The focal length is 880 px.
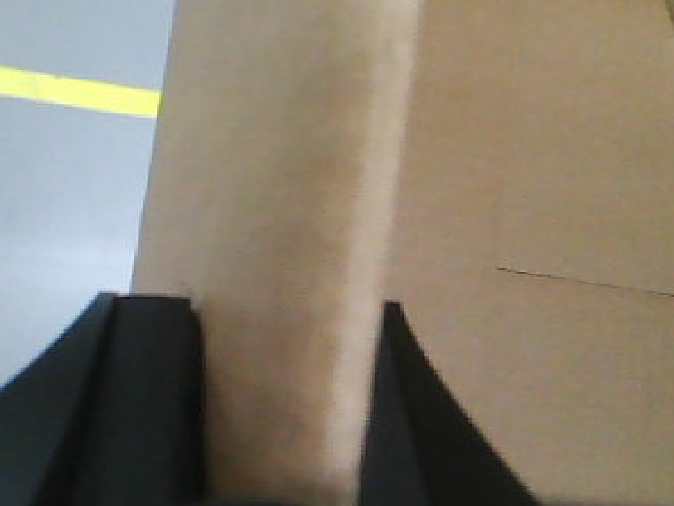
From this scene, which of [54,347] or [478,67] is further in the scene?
[478,67]

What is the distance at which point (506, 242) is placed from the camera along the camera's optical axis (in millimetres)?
354

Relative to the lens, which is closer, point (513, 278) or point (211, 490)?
point (211, 490)

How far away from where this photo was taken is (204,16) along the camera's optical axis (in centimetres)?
14.4

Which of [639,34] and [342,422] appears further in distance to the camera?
[639,34]

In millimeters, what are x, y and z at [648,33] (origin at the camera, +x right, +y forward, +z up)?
(129, 383, 93)

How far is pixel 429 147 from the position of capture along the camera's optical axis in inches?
13.58

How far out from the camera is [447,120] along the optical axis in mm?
348

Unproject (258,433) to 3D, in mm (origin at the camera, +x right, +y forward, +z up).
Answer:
(-7, 84, -17)

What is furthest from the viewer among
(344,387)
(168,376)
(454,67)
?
(454,67)

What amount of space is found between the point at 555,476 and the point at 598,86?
15.2 cm

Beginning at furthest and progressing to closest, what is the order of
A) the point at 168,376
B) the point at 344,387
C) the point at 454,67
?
the point at 454,67, the point at 168,376, the point at 344,387

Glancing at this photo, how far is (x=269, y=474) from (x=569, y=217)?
300 millimetres

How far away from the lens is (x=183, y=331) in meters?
0.103

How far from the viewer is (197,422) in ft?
0.309

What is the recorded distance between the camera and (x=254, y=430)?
0.084 m

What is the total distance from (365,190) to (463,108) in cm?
28.5

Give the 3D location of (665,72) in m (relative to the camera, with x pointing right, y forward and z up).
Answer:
(0.136, 0.384, 0.076)

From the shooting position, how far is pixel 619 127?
372 mm

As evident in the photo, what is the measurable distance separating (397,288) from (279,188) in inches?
9.96

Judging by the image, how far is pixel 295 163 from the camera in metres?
0.085

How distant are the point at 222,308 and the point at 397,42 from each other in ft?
0.127
